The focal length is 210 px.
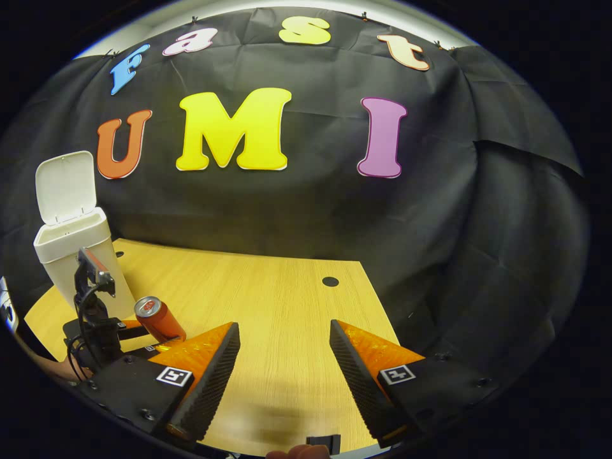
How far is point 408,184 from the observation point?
598 mm

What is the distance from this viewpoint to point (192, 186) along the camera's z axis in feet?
1.838

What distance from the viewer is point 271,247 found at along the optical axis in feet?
2.310

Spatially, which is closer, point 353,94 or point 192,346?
point 192,346

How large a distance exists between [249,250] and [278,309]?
0.962 feet

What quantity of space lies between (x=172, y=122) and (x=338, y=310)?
819 mm

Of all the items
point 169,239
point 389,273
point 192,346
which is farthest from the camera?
point 389,273

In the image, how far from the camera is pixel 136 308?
0.743 feet

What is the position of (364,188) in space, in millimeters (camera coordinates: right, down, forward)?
(181, -143, 600)

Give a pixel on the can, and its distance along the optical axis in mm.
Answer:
(156, 318), 230 mm

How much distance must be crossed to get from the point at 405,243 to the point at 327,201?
351 mm

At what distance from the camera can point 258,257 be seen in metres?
0.727

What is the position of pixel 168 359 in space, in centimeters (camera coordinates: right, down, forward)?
(-7.3, 8.1, 7.0)

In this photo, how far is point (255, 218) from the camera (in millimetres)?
638

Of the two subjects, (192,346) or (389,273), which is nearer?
(192,346)

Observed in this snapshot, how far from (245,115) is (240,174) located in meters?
0.205

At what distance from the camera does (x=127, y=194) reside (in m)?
0.529

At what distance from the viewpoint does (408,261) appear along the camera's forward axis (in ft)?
2.415
